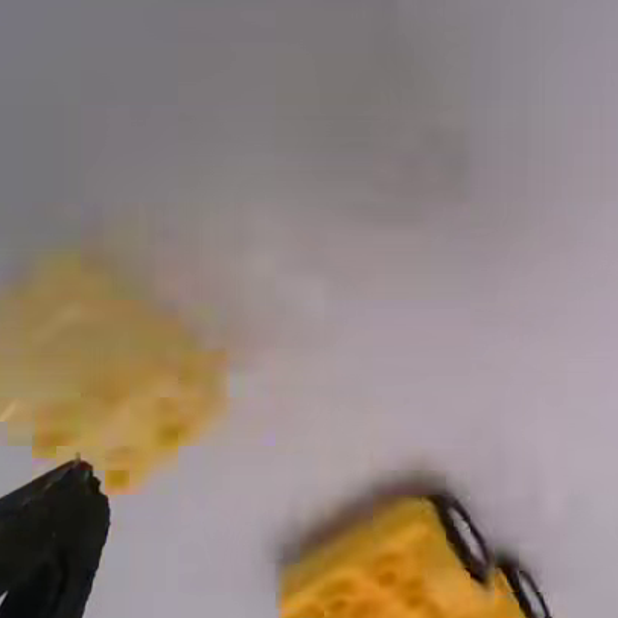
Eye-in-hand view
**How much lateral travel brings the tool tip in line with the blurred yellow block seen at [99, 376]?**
I'd say 6 cm left.

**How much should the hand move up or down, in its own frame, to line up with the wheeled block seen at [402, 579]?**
It's 8 cm down in the gripper's frame.

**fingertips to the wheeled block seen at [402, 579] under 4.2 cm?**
No.

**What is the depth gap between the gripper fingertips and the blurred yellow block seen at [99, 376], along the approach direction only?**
Roughly 3 cm ahead of the tips.

